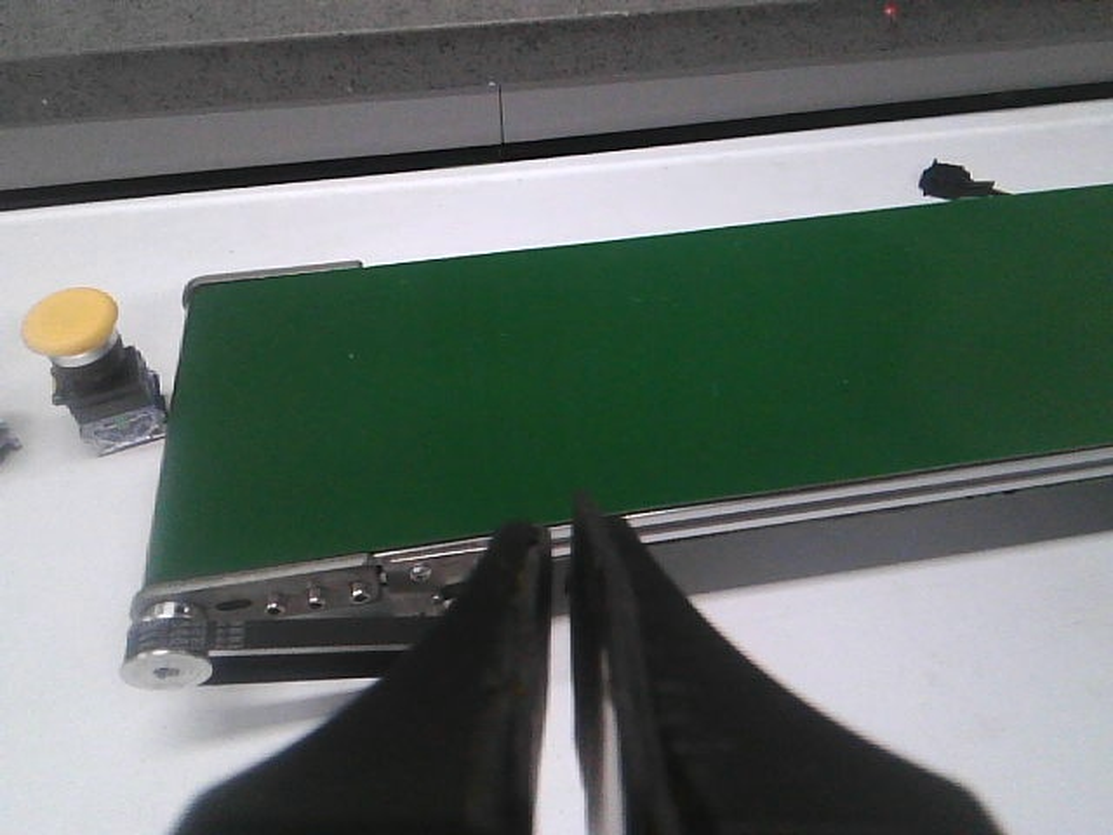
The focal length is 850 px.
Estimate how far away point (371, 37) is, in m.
0.482
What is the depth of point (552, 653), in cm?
34.8
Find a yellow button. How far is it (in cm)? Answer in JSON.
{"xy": [72, 322], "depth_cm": 36.5}
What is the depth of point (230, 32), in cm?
47.8
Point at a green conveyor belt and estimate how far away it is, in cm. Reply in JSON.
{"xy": [407, 404], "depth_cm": 34.3}
